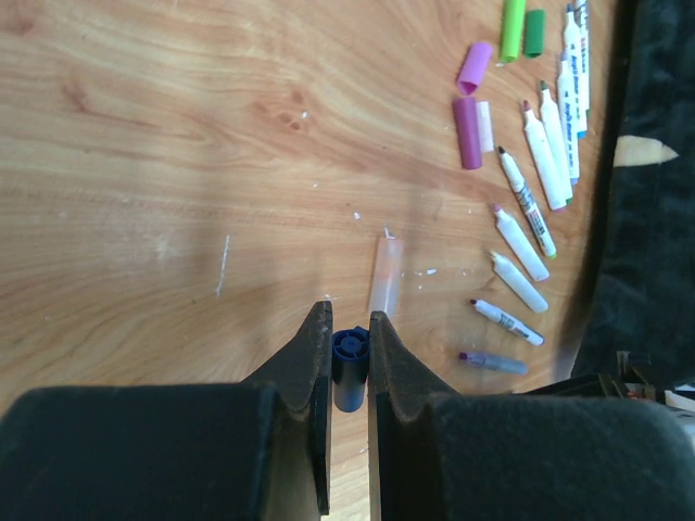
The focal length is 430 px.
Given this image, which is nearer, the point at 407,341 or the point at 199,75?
the point at 199,75

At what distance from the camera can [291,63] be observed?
0.165 m

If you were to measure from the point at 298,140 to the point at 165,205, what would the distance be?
2.38 inches

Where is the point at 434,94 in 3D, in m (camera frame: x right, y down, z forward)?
(0.045, -0.094, 0.234)

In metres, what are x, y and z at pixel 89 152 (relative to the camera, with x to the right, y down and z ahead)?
(-0.075, -0.032, 0.119)

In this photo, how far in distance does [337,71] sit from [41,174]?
4.69 inches

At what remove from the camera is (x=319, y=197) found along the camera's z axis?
182mm

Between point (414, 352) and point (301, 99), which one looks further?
point (414, 352)

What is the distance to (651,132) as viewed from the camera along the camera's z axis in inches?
16.63

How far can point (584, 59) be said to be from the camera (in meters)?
0.375

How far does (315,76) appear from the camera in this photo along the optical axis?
0.174 metres

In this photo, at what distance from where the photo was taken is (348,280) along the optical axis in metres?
0.199

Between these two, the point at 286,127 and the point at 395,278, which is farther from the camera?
the point at 395,278

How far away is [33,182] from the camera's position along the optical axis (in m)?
0.110

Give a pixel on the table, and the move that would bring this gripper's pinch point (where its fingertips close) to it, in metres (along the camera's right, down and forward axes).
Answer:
(164, 163), offset (-0.060, -0.051, -0.015)

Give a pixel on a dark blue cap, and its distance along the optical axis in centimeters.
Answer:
[348,370], 12.4 centimeters

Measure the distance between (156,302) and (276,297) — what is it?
0.047 m

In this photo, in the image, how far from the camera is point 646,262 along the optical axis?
0.407m

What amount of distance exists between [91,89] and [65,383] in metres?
0.084
